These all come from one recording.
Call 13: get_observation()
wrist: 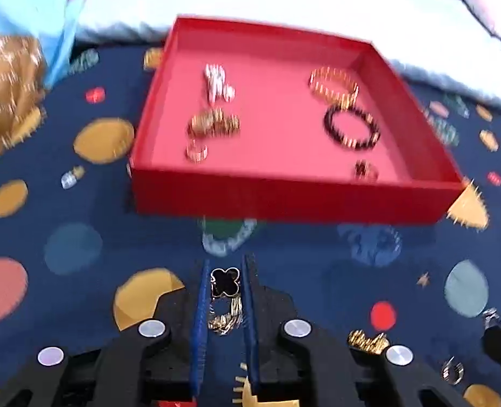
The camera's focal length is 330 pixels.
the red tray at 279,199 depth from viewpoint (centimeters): 21
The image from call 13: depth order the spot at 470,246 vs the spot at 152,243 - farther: spot at 470,246
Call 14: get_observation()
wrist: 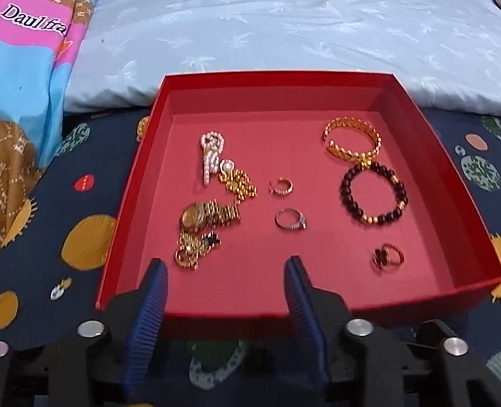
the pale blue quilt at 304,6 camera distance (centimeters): 48
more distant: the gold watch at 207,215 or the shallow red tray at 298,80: shallow red tray
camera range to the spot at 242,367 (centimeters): 18
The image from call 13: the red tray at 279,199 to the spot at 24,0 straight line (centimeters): 38
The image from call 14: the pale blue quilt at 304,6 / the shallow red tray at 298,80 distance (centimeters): 27
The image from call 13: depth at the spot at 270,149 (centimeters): 28
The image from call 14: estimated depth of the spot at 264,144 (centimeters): 30
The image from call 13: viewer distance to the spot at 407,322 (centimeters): 20
